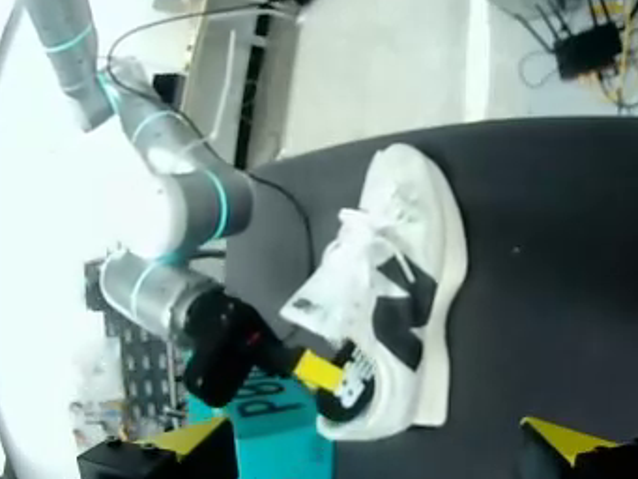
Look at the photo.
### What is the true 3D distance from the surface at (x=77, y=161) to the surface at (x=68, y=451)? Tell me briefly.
Measured point to point, the surface at (x=77, y=161) and the surface at (x=68, y=451) are 2.57 metres apart.

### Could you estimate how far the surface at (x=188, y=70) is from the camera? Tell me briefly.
The range from the camera to the surface at (x=188, y=70) is 2.45 metres.

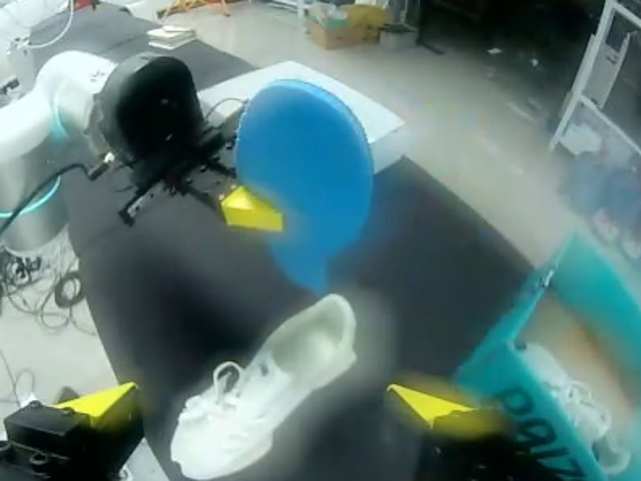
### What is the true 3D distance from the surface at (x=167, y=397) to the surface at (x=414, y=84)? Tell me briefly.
Measured point to point, the surface at (x=167, y=397) and the surface at (x=414, y=84) are 2.83 metres apart.

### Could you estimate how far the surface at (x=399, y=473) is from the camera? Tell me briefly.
The range from the camera to the surface at (x=399, y=473) is 0.37 metres.

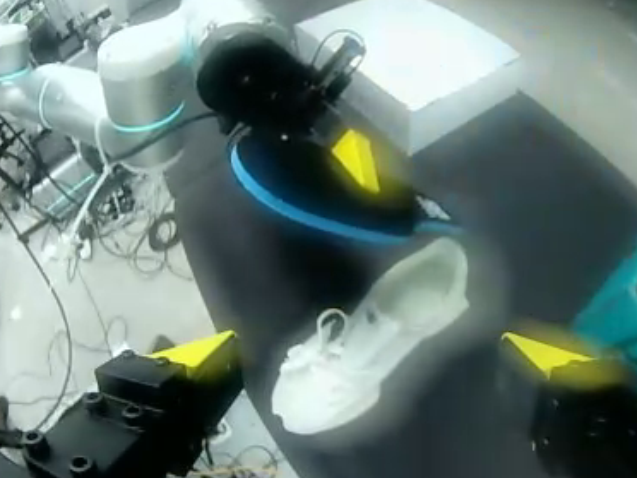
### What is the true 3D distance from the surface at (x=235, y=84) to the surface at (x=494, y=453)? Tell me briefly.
Measured point to point, the surface at (x=235, y=84) and the surface at (x=494, y=453) are 0.48 metres apart.

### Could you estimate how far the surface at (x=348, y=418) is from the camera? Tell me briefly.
The range from the camera to the surface at (x=348, y=418) is 0.39 metres.

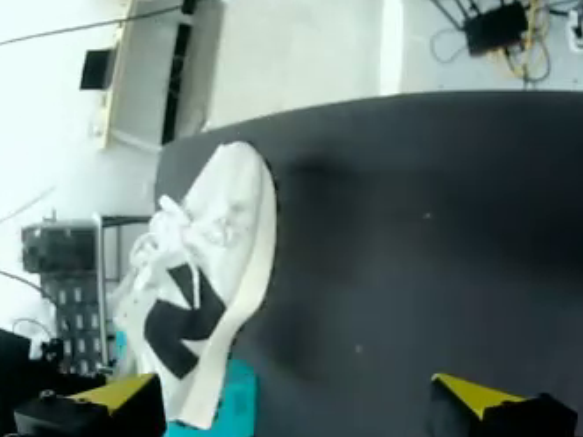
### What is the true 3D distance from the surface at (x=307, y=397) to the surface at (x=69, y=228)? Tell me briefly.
Measured point to point, the surface at (x=307, y=397) and the surface at (x=69, y=228) are 2.64 metres apart.

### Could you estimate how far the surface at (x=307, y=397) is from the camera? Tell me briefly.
The range from the camera to the surface at (x=307, y=397) is 0.45 metres.

